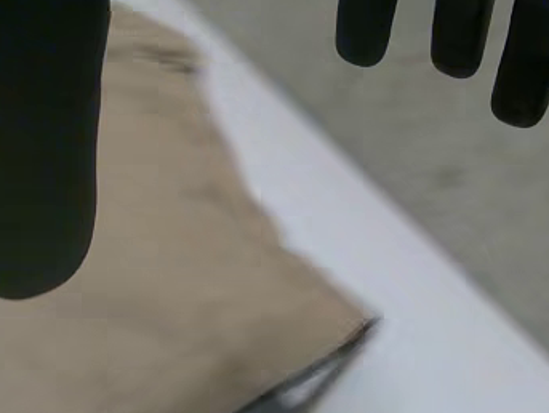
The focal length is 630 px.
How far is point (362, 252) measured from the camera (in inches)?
24.74

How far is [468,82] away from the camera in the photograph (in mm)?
670

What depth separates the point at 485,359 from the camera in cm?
59.7

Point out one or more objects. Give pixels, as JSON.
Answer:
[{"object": "shorts", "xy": [44, 386]}]

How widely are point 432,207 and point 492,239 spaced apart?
0.077 m

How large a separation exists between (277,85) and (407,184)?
20.8cm

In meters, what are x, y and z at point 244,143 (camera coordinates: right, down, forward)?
(-0.029, -0.064, 0.658)

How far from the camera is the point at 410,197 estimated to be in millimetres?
726

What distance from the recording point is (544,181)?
641mm

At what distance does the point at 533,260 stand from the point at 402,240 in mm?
145

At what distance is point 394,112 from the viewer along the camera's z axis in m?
0.721

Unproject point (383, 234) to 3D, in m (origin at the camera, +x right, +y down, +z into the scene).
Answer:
(0.118, 0.030, 0.674)

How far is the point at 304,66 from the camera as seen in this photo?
0.775 meters

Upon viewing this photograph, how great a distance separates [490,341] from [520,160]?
0.195 meters

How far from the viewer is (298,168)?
0.684 m
